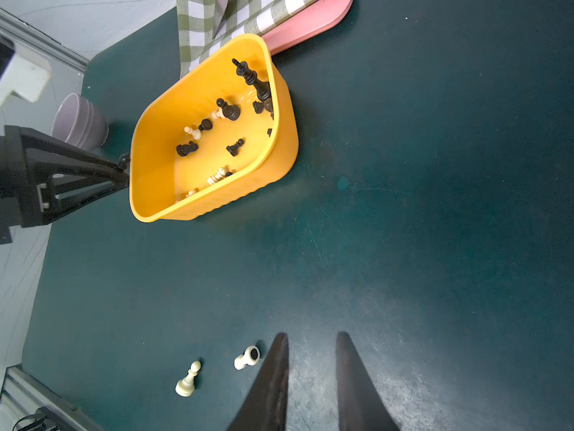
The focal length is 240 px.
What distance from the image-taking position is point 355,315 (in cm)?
23.2

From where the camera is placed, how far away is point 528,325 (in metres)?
0.167

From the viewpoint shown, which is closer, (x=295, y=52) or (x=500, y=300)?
(x=500, y=300)

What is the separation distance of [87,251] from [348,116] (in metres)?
0.562

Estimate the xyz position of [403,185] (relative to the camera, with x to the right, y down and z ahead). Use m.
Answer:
(0.116, -0.028, 0.230)

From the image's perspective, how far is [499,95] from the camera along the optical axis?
0.658ft

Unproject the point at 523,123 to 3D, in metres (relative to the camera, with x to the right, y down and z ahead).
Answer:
(0.201, -0.073, 0.189)

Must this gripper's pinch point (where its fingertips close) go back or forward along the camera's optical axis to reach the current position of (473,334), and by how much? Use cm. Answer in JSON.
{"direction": "forward", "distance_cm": 8.7}

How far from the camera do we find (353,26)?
0.955 feet

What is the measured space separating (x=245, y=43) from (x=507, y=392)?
15.31 inches

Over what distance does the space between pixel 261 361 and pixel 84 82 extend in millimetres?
845

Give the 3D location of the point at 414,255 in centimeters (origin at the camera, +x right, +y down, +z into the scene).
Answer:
(11.7, 3.4, 21.4)

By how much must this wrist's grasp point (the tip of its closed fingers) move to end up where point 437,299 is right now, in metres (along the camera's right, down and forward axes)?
(0.122, 0.018, 0.104)

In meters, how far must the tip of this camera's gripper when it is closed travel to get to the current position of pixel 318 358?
0.171

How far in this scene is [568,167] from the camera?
0.555 feet

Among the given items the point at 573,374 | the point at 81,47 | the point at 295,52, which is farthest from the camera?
the point at 81,47

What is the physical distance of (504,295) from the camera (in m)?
0.177

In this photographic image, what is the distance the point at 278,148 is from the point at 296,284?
13.9 centimetres

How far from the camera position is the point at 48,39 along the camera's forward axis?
0.619 metres

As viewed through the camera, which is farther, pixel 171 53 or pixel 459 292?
pixel 171 53

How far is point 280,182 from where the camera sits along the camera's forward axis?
0.306 metres

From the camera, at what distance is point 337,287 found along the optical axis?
24.6cm

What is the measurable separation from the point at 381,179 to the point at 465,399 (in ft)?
0.601

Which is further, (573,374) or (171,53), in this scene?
(171,53)

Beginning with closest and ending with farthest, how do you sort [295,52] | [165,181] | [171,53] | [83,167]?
1. [83,167]
2. [295,52]
3. [165,181]
4. [171,53]

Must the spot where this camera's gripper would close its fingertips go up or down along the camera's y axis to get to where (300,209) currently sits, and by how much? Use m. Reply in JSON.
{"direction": "up", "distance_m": 0.056}

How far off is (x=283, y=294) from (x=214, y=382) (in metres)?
0.137
